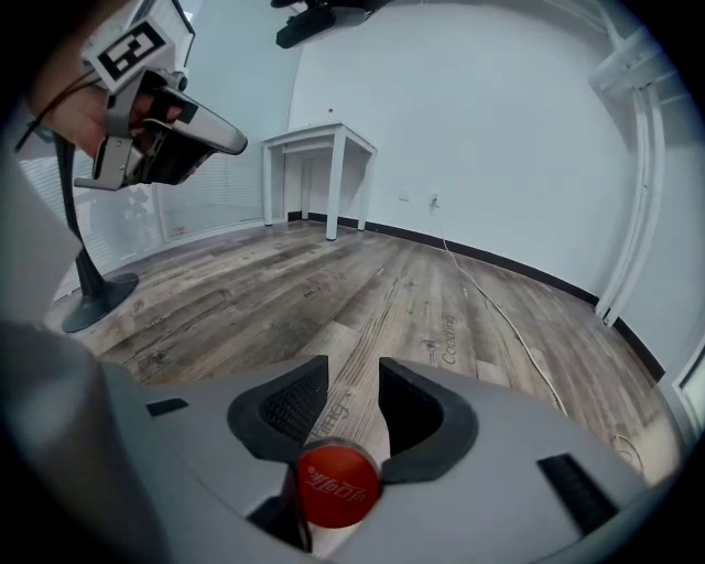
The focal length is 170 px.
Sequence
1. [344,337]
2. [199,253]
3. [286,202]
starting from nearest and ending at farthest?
[344,337] < [199,253] < [286,202]

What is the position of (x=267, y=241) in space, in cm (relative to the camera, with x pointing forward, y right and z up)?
(98.3, -55.4, 20.6)

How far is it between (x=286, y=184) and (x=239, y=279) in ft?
4.45

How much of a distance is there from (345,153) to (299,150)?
0.47m

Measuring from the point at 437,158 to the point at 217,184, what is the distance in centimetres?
170.7

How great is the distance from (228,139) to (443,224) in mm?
1458

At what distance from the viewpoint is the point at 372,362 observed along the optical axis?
0.33 meters

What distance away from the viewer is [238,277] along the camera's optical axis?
569 millimetres

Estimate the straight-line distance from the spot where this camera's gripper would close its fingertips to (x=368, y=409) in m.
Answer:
0.23

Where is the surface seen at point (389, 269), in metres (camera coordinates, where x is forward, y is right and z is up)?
(0.787, 0.170, 0.023)

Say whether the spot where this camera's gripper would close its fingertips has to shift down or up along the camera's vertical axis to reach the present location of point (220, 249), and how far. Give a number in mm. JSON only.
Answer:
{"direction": "up", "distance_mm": 193}

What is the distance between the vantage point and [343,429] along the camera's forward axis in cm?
20.7

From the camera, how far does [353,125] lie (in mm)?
1246

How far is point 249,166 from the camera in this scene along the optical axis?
1.12 m

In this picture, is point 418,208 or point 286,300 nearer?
point 286,300

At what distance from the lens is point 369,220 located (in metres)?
1.55

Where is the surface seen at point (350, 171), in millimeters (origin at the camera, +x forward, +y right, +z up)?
(1432, -30, 973)

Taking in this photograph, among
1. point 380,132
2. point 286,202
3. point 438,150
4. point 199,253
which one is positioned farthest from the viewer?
point 286,202

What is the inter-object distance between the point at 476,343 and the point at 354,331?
35.7cm

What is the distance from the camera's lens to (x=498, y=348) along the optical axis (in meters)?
0.38

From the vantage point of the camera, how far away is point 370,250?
1.02 meters

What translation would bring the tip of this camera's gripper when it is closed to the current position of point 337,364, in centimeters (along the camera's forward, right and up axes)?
(21.3, -2.7, -13.3)

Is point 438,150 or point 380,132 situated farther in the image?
point 380,132

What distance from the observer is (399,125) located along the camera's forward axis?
1092mm

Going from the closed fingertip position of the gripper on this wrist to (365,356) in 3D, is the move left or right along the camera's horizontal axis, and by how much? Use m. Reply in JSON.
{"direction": "right", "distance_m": 0.032}

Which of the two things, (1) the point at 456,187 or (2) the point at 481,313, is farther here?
(1) the point at 456,187

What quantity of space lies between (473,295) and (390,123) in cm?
147.0
